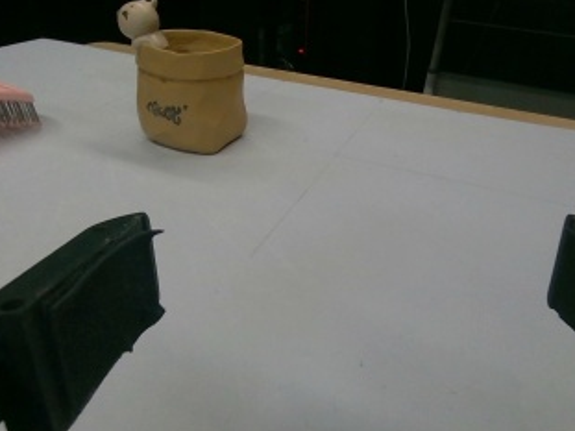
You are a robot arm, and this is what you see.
[INFO] Euclidean distance the surface at <376, 165> to the surface at <483, 206>: 8.4 centimeters.
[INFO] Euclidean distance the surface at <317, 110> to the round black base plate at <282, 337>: No round black base plate in this image.
[INFO] Distance (the surface at <259, 69>, the surface at <533, 396>): 52.8 centimeters.
